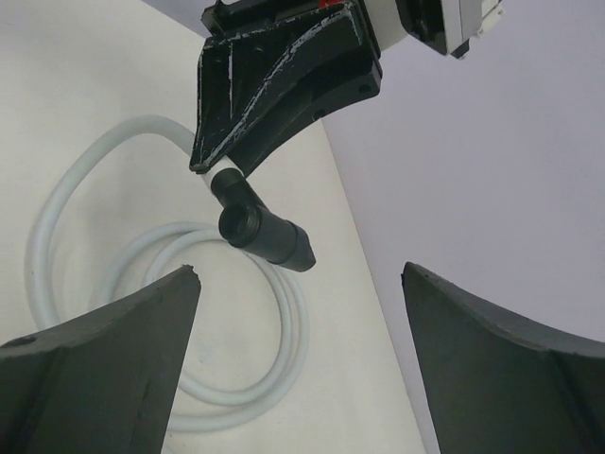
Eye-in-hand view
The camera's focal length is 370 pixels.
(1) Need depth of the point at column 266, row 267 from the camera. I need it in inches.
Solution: about 21.2 inches
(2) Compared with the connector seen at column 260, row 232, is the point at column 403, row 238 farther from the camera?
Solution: yes
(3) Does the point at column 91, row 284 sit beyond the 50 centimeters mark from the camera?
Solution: no
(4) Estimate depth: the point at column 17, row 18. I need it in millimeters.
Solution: about 445 millimeters
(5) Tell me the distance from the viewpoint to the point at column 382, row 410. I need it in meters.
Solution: about 0.575 meters
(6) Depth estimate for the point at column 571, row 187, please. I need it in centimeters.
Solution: about 52.4 centimeters
